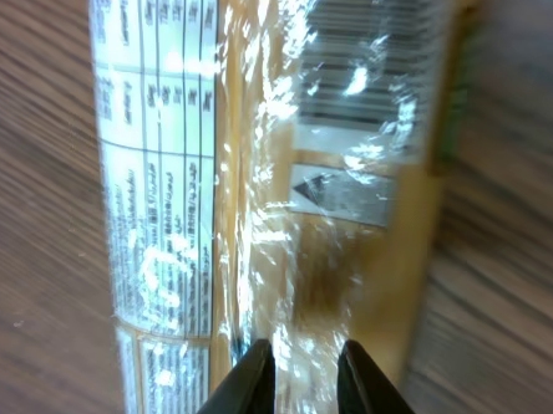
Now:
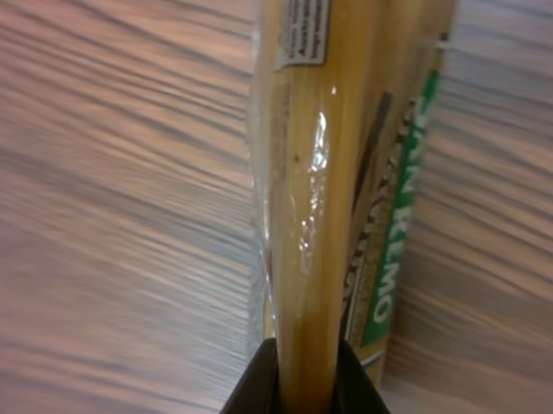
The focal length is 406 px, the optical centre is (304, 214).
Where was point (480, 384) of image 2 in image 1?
out of view
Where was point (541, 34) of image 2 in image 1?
out of view
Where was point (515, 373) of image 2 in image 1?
out of view
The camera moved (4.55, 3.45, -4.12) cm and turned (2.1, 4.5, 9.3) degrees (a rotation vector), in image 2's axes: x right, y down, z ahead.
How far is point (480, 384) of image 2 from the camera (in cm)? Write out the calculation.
In image 1: out of view, so can't triangulate
Depth ~ 17.3 cm
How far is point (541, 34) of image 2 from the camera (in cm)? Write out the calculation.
In image 1: out of view, so can't triangulate
Depth ~ 12.8 cm
